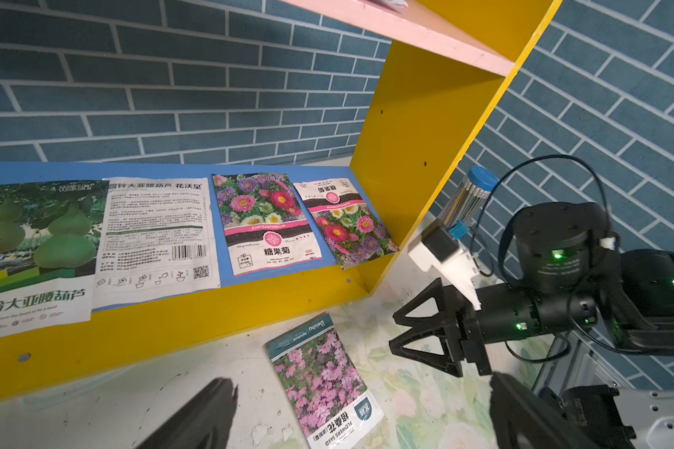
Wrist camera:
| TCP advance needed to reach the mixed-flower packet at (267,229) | 26.2 centimeters |
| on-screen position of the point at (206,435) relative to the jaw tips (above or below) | Below |
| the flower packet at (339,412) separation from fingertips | 34.9 centimeters |
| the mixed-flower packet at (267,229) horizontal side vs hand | Left |
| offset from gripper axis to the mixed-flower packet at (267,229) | 12.7 centimeters to the left / 7.9 centimeters down |
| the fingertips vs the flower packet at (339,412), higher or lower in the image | Higher |
